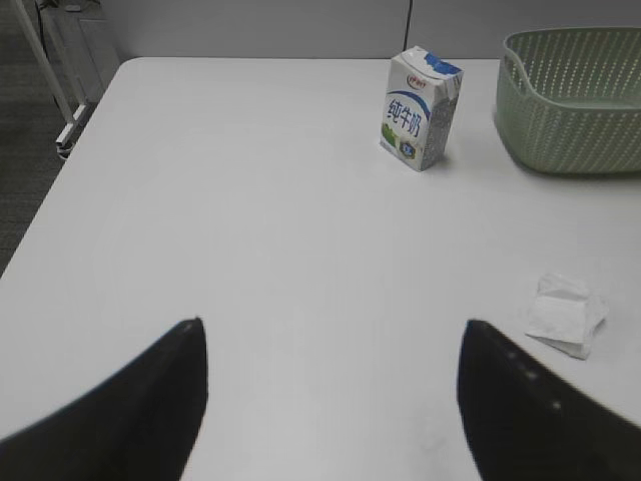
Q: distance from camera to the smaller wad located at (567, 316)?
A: About 38.4 centimeters from the camera.
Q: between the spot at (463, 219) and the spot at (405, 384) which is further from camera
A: That's the spot at (463, 219).
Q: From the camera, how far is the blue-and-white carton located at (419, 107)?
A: I'd say 47.6 centimeters.
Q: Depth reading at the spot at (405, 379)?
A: 36.6 centimeters from the camera.
